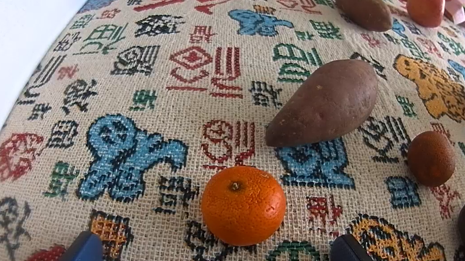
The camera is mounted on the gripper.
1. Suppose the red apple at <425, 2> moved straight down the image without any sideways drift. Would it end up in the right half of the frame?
yes
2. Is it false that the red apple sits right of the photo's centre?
no
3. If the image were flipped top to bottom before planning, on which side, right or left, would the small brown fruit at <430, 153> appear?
right
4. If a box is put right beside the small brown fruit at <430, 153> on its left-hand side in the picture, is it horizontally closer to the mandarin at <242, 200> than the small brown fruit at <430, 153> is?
yes
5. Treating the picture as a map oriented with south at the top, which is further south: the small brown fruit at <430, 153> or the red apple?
the red apple
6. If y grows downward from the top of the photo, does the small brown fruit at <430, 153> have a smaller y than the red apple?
no
